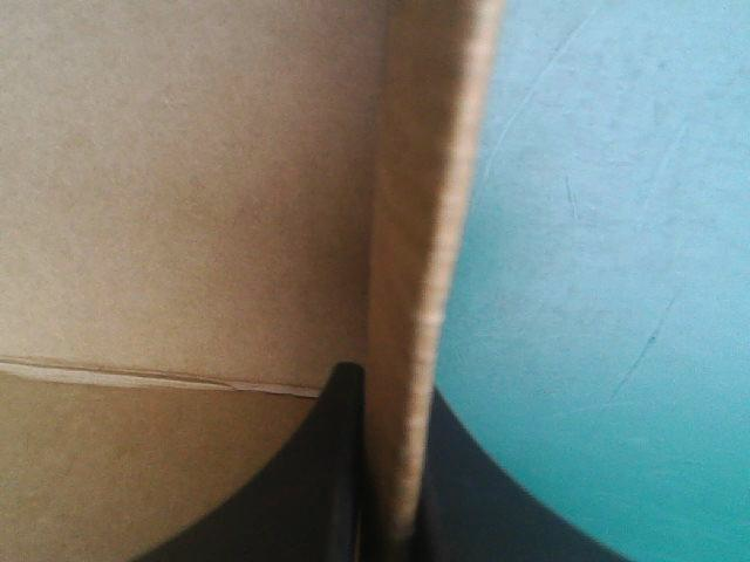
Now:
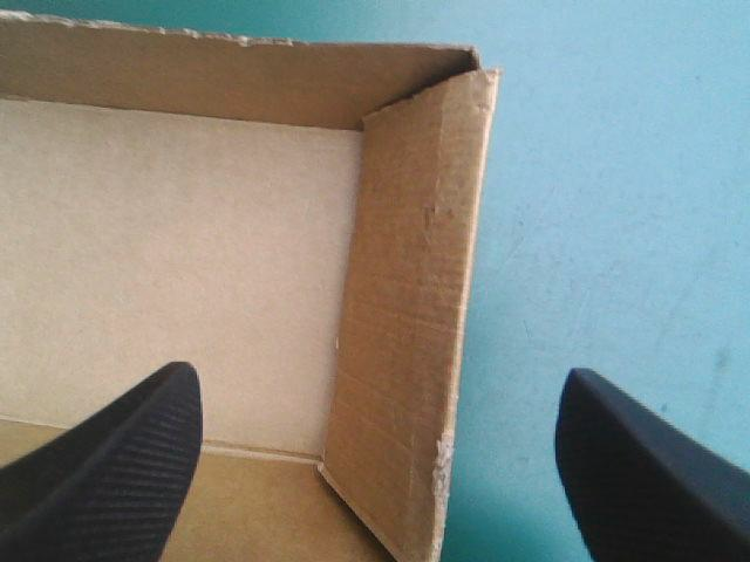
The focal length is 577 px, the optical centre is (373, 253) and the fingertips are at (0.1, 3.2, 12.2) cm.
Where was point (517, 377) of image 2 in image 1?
[546, 272]
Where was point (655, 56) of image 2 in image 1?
out of view
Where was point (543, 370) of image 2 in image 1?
[588, 260]
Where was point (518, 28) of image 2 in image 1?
out of view
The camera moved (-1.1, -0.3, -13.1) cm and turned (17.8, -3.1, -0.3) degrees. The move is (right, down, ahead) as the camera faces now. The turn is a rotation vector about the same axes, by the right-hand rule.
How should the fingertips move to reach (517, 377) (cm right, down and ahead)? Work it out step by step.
Same point in image 1: (546, 272)
Lens distortion: small
Corrected for the turn = (546, 272) rotated by (-17.8, 3.1, 0.3) degrees = (592, 463)
Disparity in y = 463 - 377 = 86 px
Pixels from centre = 463 - 253 = 210 px
Depth = (focal length × move down - pixels from centre × move ahead) / disparity = (577 × (-0.3) - 210 × (-13.1)) / 86 = (-173.1 - (-2751)) / 86 = 2577.9 / 86 = 30.0 cm
Right of the camera = (x - centre x) × depth / focal length = (517 - 373) × 30.0 / 577 = 7.5 cm
Down from the camera = (y - centre y) × depth / focal length = (377 - 253) × 30.0 / 577 = 6.4 cm
Offset = (right, down, depth) - fingertips = (7.5, 6.4, 30.0) - (0.1, 3.2, 12.2) = (7.4, 3.2, 17.8) cm
Between the fingers? no
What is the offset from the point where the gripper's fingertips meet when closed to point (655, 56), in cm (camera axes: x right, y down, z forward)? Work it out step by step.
Same point in image 1: out of view, so can't triangulate
Depth ≈ 30.3 cm
Right of the camera ≈ 14.6 cm
Down from the camera ≈ -10.2 cm
Offset = (right, down, depth) - fingertips = (14.6, -10.2, 30.3) - (0.1, 3.2, 12.2) = (14.5, -13.4, 18.1) cm
Between the fingers? no
